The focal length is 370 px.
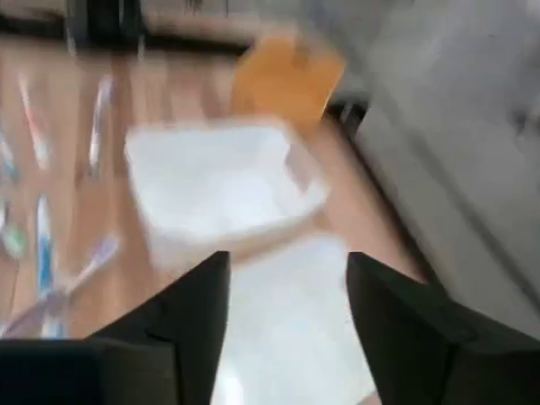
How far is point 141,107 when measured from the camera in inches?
21.03

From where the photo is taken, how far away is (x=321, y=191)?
15.90 inches

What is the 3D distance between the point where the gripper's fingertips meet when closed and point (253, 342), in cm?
27.3

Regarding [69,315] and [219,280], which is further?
[69,315]

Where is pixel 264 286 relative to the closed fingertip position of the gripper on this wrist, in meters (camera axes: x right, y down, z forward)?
(-0.012, 0.073, 0.291)

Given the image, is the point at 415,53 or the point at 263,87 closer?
the point at 263,87

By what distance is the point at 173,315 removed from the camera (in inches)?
2.59

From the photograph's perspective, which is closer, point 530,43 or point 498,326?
point 498,326

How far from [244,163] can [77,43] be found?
35.5 centimetres

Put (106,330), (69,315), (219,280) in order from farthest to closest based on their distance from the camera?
(69,315) > (219,280) > (106,330)

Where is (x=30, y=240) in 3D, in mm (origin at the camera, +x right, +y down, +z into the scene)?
(-241, 38, 356)

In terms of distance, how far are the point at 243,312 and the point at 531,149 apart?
323.5cm

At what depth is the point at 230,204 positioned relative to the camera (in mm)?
459

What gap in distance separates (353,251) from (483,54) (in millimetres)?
4380

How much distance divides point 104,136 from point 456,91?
132.58 inches

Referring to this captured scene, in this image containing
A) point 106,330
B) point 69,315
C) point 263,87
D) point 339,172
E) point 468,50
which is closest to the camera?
point 106,330

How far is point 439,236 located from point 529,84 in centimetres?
272.4

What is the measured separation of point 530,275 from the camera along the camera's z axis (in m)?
1.92

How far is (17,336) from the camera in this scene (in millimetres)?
311

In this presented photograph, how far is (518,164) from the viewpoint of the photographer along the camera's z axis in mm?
2632

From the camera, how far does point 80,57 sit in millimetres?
571

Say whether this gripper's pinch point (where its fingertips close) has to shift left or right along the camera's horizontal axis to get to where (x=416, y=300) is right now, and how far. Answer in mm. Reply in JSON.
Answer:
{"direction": "right", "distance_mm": 24}

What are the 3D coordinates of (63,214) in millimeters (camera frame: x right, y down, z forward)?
(-224, 13, 385)

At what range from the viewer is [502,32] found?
4.54 metres

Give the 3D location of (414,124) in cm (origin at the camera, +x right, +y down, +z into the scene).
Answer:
(102.6, -55.6, 264.6)

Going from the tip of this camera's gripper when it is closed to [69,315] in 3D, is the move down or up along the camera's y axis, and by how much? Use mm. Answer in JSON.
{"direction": "down", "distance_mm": 83}

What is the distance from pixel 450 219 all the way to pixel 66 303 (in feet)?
6.80
